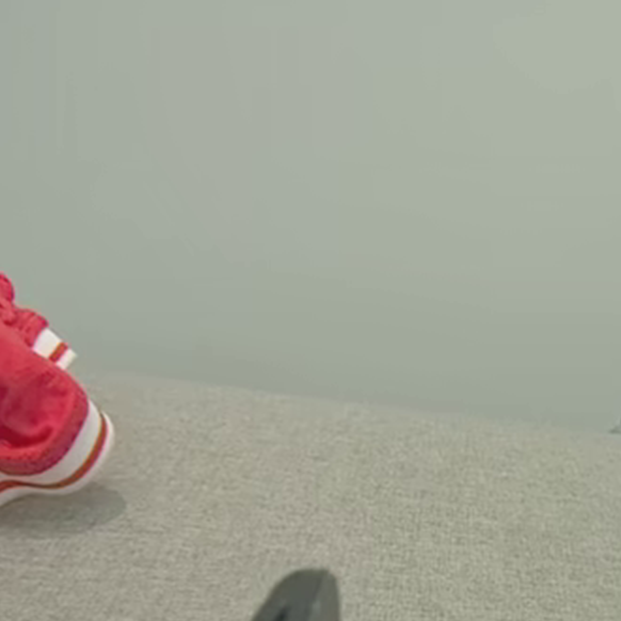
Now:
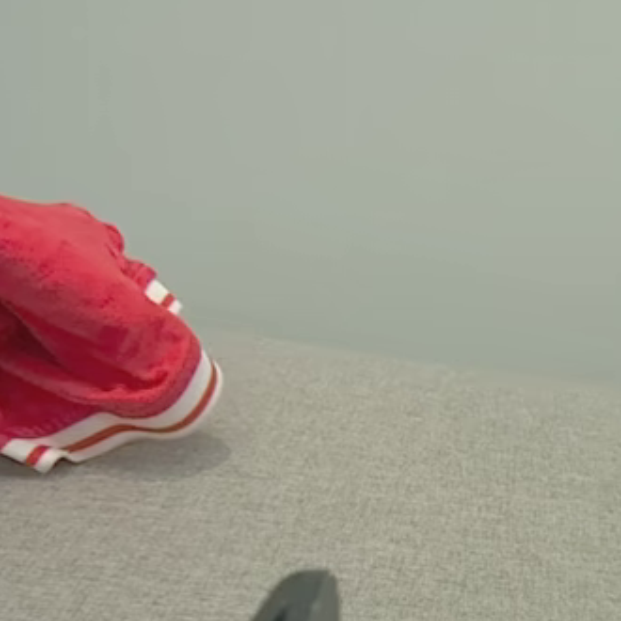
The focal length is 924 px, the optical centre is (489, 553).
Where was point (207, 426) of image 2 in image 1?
[102, 478]
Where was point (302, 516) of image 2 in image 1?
[196, 572]
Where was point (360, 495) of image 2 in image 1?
[259, 547]
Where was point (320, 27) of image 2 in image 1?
[232, 63]
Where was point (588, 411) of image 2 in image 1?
[499, 450]
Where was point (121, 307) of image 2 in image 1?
[1, 363]
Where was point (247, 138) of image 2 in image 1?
[161, 174]
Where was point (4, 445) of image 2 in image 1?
out of view
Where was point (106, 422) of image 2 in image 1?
out of view
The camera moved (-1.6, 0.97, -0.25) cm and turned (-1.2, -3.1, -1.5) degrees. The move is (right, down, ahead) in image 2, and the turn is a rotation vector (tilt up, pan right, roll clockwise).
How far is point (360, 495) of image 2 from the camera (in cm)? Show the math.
In image 1: (259, 547)
Lens distortion: small
Corrected for the turn = (259, 547) rotated by (1.2, 3.1, 1.5) degrees = (312, 523)
Parallax in x = 312 − 360 = -48 px
Pixels from centre = 312 − 489 = -177 px
Depth = (focal length × move right − pixels from centre × move ahead) / parallax = (924 × (-1.6) − (-177) × (-0.25)) / (-48) = (-1478.4 − 44.25) / (-48) = -1522.65 / (-48) = 31.7 cm
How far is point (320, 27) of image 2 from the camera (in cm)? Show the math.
In image 1: (232, 63)
Lens distortion: small
Corrected for the turn = (232, 63) rotated by (1.2, 3.1, 1.5) degrees = (296, 39)
Parallax in x = 296 − 320 = -24 px
Pixels from centre = 296 − 489 = -193 px
Depth = (focal length × move right − pixels from centre × move ahead) / parallax = (924 × (-1.6) − (-193) × (-0.25)) / (-24) = (-1478.4 − 48.25) / (-24) = -1526.65 / (-24) = 63.6 cm
